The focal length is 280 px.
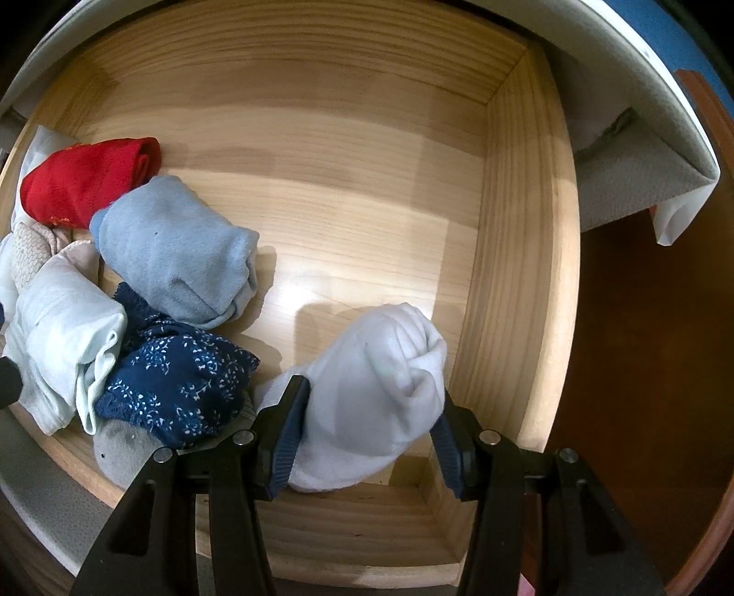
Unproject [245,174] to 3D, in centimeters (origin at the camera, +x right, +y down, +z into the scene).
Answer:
(-7.0, -7.9, 14.1)

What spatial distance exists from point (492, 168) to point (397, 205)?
0.065 metres

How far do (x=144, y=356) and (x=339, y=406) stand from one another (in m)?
0.070

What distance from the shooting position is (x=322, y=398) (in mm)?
92

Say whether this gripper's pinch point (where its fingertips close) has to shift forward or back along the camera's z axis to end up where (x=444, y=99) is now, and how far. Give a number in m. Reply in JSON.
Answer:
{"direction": "forward", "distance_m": 0.025}

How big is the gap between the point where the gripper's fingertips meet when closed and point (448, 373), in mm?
47

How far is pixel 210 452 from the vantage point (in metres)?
0.068

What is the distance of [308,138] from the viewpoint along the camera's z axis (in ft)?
0.476

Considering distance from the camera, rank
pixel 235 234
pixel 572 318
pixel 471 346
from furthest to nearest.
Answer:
pixel 471 346, pixel 235 234, pixel 572 318

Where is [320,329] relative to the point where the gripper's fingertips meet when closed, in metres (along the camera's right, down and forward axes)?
(-0.024, -0.027, 0.011)

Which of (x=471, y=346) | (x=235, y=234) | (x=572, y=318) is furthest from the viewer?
(x=471, y=346)

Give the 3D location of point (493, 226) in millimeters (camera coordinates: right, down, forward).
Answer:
(67, -44, 133)

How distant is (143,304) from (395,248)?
0.125m

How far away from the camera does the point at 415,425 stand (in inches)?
2.95

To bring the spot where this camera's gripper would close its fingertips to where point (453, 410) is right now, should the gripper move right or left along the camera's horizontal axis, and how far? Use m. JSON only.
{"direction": "right", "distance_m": 0.028}

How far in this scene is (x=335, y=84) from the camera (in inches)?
5.84

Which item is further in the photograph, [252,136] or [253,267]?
[252,136]

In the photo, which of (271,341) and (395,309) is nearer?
(395,309)

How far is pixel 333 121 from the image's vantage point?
147mm

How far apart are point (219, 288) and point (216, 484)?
0.241ft

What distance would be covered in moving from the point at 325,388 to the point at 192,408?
4.7 cm

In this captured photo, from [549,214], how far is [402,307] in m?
0.070

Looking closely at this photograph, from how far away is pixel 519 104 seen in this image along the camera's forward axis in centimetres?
11.1

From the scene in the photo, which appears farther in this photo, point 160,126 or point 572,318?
point 160,126

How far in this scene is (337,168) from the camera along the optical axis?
0.145 m

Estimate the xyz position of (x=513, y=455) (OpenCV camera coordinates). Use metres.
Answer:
(0.041, 0.040, 0.063)

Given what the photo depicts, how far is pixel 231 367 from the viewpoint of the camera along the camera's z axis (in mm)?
92
